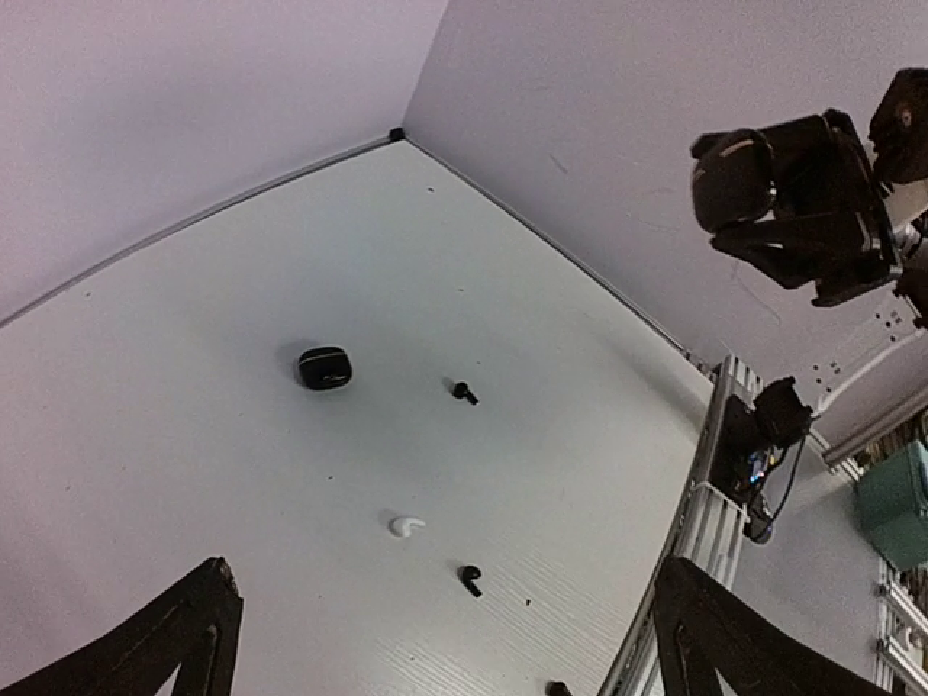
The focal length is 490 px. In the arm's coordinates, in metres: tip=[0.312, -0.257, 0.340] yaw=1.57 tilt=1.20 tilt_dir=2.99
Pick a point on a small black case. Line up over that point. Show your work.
Small black case: at (324, 369)
Where the gripper would land: (303, 665)
Offset right in the picture ≈ -0.021 m (as if seen from straight overhead; perspective puts the point's pixel right of the landing spot)
Offset up in the picture ≈ 0.281 m
Picture right, in the arm's axes = (cos(yaw), sin(yaw)) = (cos(1.57), sin(1.57)) = (0.001, 1.000)
Picture up, in the arm's axes = (-sin(yaw), cos(yaw)) = (-1.000, 0.001)
Move = offset right × picture right + offset up × picture up = -0.021 × (0.001, 1.000) + 0.281 × (-1.000, 0.001) = (-0.281, -0.021) m
New position = tip + move = (0.312, -0.257) + (-0.281, -0.021) = (0.031, -0.278) m
Length of the move = √((-0.281)² + (-0.021)²) = 0.282 m
Lined up to begin with (within 0.02 m)? 0.282 ≥ 0.02, so no
